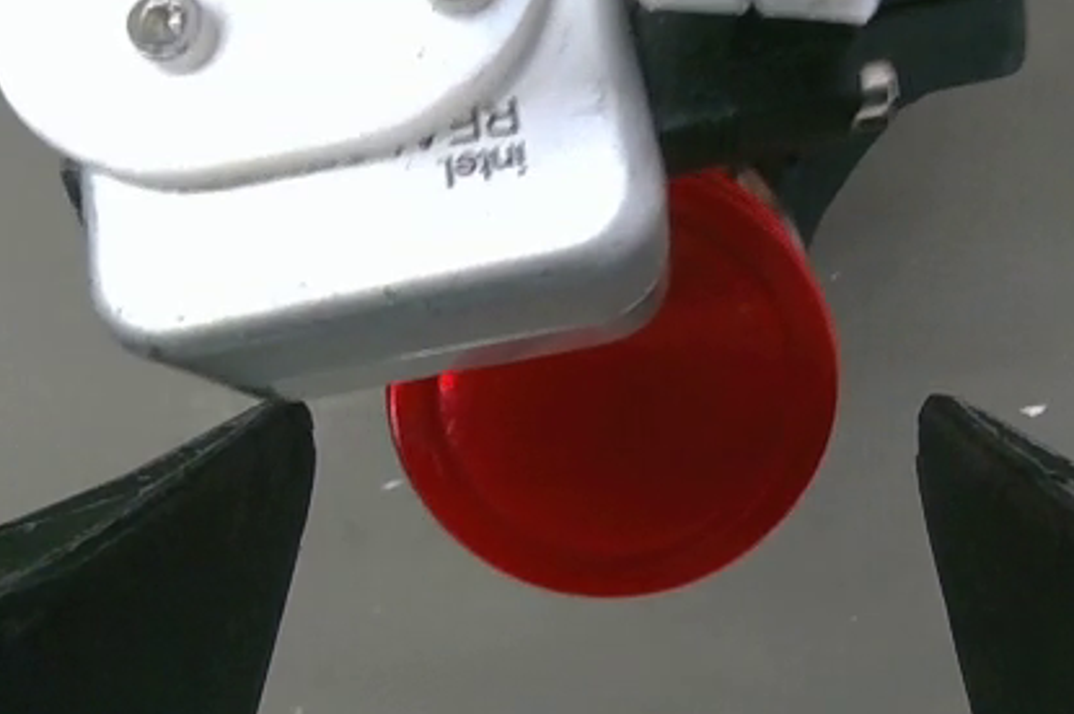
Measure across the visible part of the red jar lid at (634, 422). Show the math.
Physical span ~ 6.3 cm
Edges: (464, 547), (819, 287)
Span in the image = sqrt((819 - 464)**2 + (547 - 287)**2) = 440 px
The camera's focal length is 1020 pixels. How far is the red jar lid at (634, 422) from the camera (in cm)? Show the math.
Depth = focal length * physical span / span in the image = 1020 * 6.3 / 440 = 14.6 cm
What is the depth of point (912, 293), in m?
0.276
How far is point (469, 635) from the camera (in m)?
0.286
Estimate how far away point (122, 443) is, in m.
0.270
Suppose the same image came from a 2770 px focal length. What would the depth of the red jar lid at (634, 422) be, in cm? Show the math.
Depth = focal length * physical span / span in the image = 2770 * 6.3 / 440 = 39.7 cm
